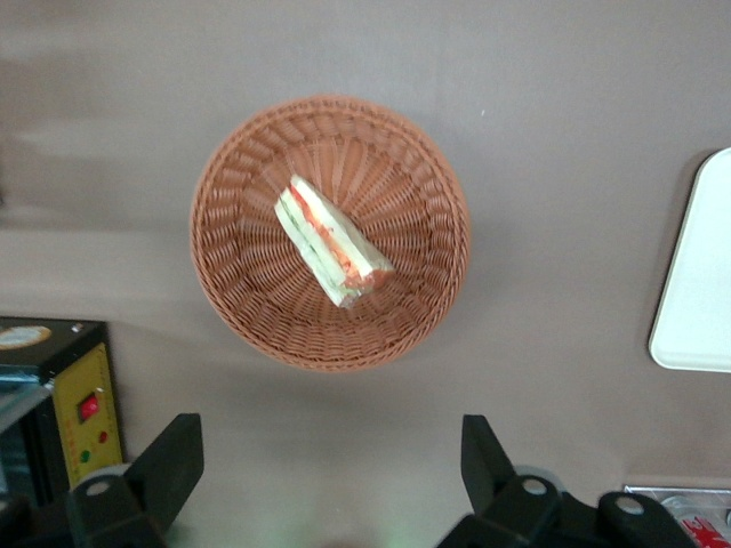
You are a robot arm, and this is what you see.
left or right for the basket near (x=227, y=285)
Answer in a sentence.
It's left for the basket near (x=227, y=285).

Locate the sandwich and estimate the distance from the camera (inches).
(x=331, y=242), 16.5in

